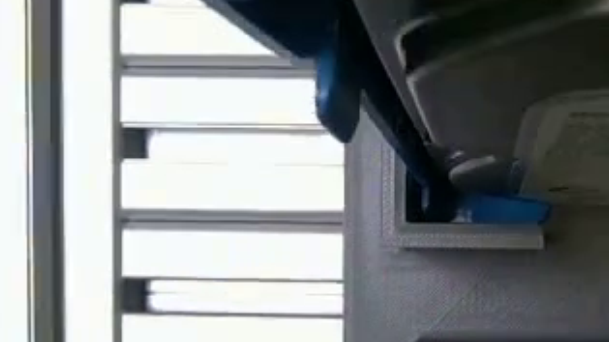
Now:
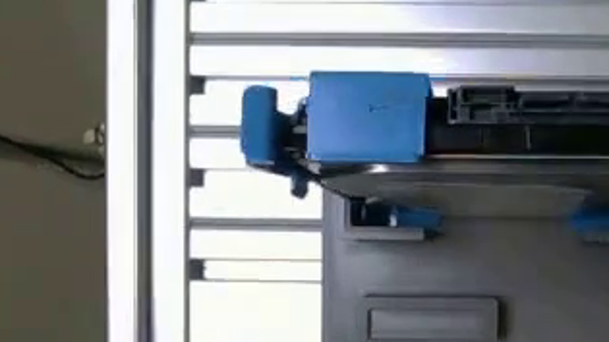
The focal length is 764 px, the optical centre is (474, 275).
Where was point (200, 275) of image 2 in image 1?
[140, 303]
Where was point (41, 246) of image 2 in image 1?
out of view
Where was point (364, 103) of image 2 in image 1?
out of view
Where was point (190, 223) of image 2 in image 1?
[122, 218]
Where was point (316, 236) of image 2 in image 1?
[333, 241]
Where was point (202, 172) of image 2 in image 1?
[141, 135]
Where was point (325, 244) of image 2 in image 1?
[350, 252]
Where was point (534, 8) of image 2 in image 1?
out of view
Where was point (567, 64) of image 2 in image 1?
out of view
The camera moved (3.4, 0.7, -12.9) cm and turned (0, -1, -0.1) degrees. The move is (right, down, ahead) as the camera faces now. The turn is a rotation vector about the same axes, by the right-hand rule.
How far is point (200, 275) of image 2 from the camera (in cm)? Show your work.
Match in image 1: (140, 303)
Lens distortion: small
With the camera's turn undone = (140, 303) rotated by (0, 1, 0.1) degrees = (156, 302)
Parallax in x = 156 - 200 = -44 px
Pixels from centre = 156 - 474 = -318 px
Depth = (focal length * move right - pixels from centre * move ahead) / parallax = (764 * 3.4 - (-318) * (-12.9)) / (-44) = (2597.6 - 4102.2) / (-44) = -1504.6 / (-44) = 34.2 cm
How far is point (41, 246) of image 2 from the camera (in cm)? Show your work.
Match in image 1: out of view, so can't triangulate
Depth by eye ~ 116.9 cm
